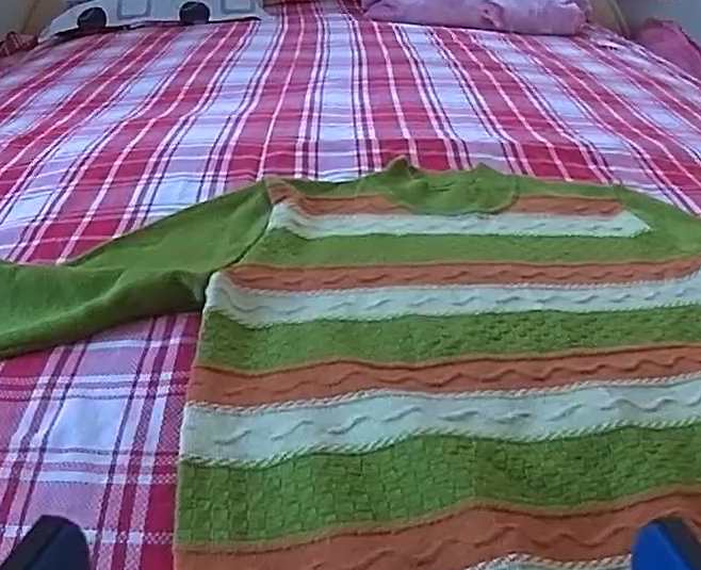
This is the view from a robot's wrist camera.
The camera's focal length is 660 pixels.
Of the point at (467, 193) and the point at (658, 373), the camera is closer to the point at (658, 373).
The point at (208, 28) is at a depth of 1478 millimetres.
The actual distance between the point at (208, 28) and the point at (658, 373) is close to 1407 millimetres.
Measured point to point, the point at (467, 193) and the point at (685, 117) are 556 millimetres apart.
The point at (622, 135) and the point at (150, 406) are 695 millimetres apart.
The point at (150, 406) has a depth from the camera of 363 millimetres.
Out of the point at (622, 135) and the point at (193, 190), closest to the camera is the point at (193, 190).
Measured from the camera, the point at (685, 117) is 912 millimetres away.
